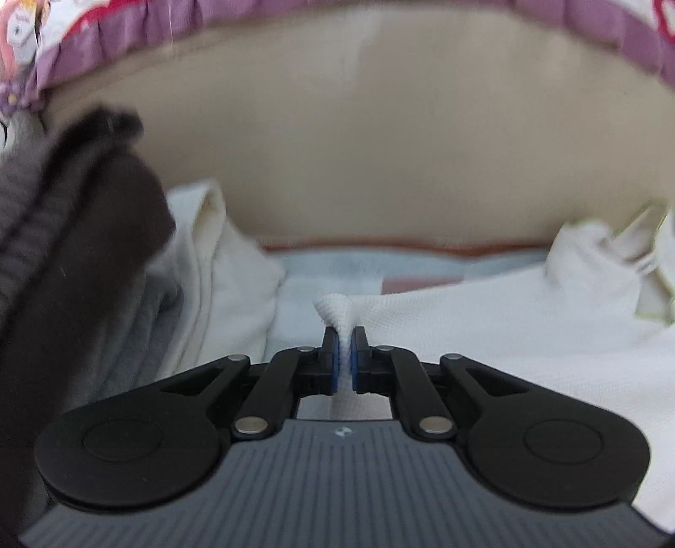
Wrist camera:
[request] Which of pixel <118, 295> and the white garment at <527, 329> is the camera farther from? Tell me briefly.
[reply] The farther one is the white garment at <527, 329>.
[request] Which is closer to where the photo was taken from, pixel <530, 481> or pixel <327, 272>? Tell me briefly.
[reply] Pixel <530, 481> is the nearer one.
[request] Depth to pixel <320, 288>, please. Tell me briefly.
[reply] It's about 25.0 centimeters away.
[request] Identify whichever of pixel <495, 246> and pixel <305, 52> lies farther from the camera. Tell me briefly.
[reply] It would be pixel <495, 246>.
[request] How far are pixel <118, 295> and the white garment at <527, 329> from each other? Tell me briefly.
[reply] Roughly 24.1 centimeters in a straight line.
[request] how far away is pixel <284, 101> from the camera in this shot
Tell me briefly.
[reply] That's 23.7 centimeters.
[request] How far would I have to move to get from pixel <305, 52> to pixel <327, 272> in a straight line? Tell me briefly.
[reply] About 18.6 centimeters.
